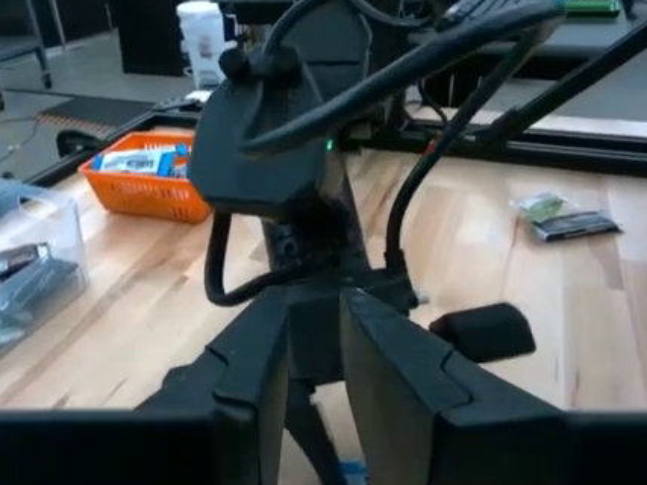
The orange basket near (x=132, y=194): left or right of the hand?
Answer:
I'd say left.
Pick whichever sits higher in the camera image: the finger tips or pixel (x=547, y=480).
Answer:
In the camera image, the finger tips appear higher than pixel (x=547, y=480).
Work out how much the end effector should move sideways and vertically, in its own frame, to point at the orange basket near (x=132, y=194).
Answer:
Go 0.159 m left and 0.097 m down.
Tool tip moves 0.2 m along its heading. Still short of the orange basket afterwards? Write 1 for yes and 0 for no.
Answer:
1
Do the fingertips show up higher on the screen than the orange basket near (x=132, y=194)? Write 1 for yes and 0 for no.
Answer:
0.
